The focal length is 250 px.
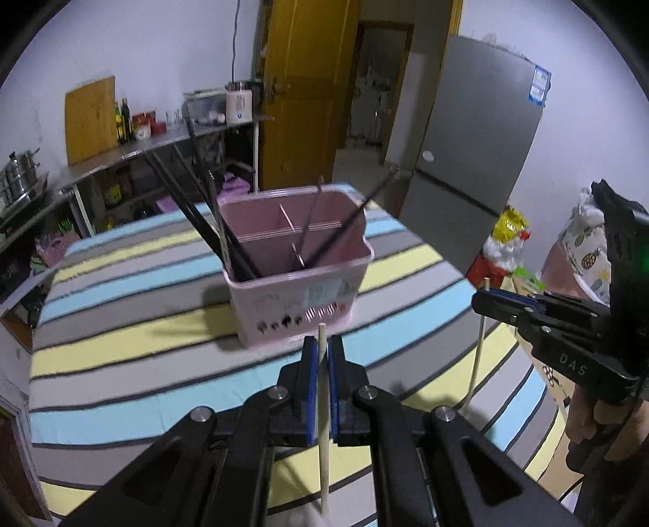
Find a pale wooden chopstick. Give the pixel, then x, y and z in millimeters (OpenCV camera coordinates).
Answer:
(323,430), at (1, 74, 106)

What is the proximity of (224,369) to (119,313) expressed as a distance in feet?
0.603

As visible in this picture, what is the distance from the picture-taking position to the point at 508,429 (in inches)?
8.33

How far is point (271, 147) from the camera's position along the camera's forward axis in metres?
1.451

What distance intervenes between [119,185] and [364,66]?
350.1 cm

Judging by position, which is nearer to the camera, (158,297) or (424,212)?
(158,297)

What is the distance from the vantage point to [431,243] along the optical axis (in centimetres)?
123.8

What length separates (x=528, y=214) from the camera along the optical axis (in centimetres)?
114.9

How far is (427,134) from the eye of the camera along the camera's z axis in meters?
0.954

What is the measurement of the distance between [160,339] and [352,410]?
27.5 cm

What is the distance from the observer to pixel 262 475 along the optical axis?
47 millimetres

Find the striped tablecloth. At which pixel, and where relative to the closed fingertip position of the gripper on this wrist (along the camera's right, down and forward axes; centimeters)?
[121, 324], offset (-26.8, 2.7, 12.2)

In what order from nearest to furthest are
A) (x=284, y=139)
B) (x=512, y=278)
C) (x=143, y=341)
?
(x=143, y=341) < (x=512, y=278) < (x=284, y=139)

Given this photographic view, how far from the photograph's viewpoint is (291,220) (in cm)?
27.7

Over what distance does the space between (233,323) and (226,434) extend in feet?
0.795

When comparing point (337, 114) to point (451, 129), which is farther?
point (337, 114)

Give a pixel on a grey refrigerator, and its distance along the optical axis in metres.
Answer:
(479, 154), 0.838 metres

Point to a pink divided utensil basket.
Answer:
(300, 292)

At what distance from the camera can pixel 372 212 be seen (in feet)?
1.710

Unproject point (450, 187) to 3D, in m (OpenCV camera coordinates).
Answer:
(0.615, -0.434, 1.017)

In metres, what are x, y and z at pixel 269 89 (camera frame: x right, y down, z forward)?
(-0.306, -1.116, 1.136)
